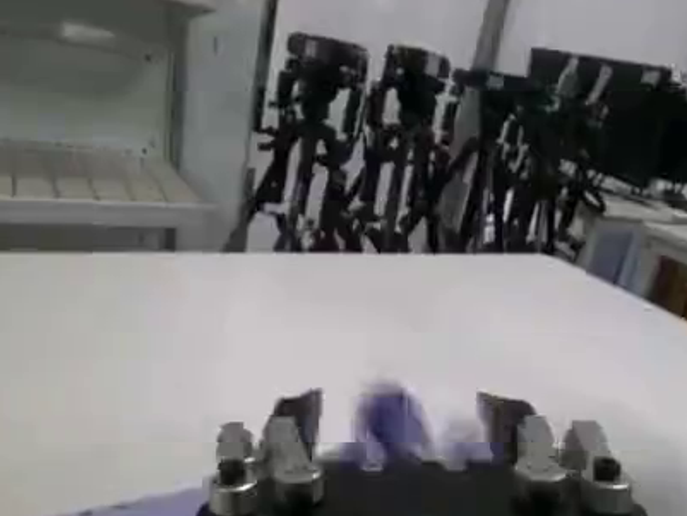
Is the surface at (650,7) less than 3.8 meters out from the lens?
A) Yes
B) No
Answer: A
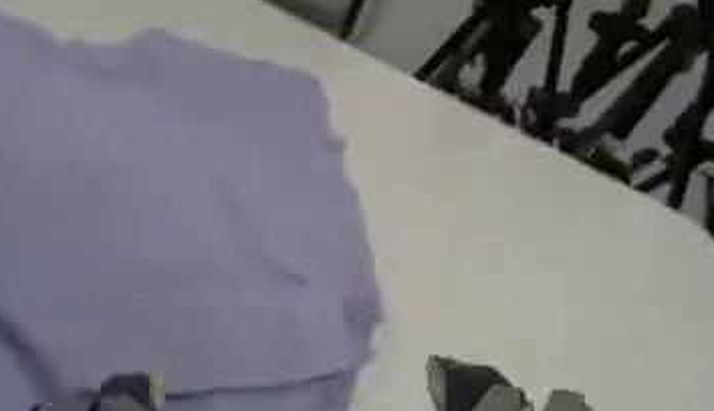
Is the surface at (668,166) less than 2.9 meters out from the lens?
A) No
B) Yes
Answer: B
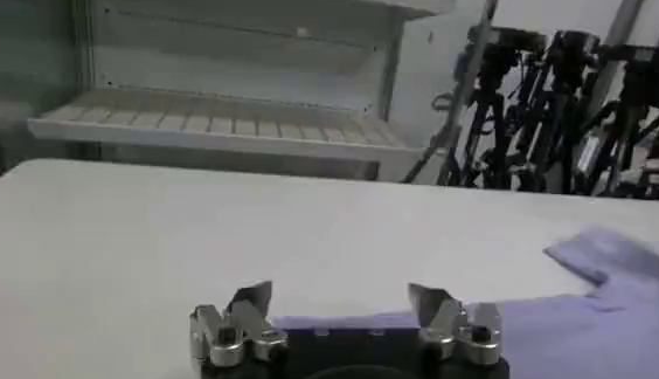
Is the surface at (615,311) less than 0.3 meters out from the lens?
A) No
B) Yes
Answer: A
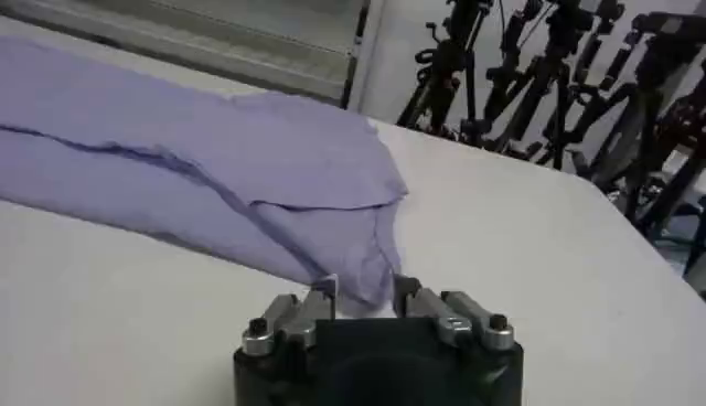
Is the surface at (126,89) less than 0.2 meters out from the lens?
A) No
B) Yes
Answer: A
